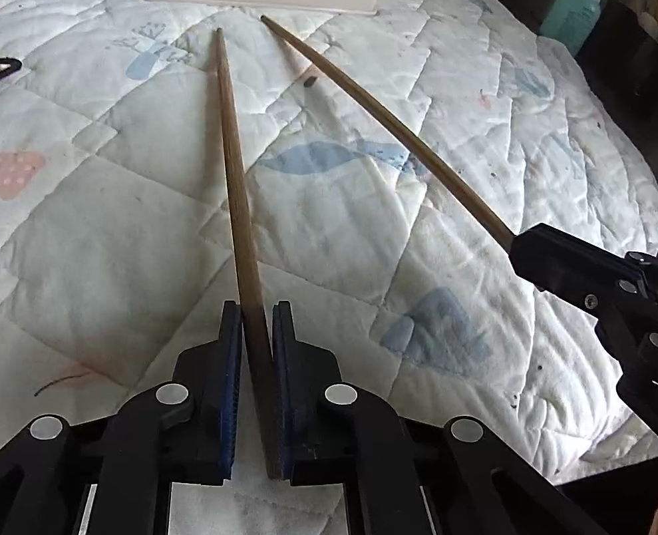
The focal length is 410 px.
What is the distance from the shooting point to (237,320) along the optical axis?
11.4 centimetres

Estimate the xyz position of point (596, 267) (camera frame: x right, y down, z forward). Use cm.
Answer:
(9.1, 0.4, 11.8)

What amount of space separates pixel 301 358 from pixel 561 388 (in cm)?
14.1

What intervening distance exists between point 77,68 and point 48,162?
0.228ft

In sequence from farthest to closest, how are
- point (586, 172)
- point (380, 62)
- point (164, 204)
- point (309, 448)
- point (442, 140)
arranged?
point (586, 172)
point (380, 62)
point (442, 140)
point (164, 204)
point (309, 448)

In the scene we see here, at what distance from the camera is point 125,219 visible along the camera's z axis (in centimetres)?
13.9

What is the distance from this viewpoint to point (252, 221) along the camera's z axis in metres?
0.157

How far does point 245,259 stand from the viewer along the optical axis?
139 millimetres

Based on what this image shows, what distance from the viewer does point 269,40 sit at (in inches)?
8.83

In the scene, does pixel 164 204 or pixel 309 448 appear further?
pixel 164 204

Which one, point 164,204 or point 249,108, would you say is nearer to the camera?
point 164,204

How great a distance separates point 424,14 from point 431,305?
299mm

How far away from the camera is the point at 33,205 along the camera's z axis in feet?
0.415

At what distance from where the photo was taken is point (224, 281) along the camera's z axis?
14.2 cm

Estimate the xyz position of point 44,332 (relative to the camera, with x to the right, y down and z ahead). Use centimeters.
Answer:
(-9.1, 2.5, 11.0)

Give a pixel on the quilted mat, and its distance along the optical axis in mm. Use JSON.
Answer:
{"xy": [489, 153], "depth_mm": 232}

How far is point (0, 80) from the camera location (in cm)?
14.6

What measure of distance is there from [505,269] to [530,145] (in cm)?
12.1
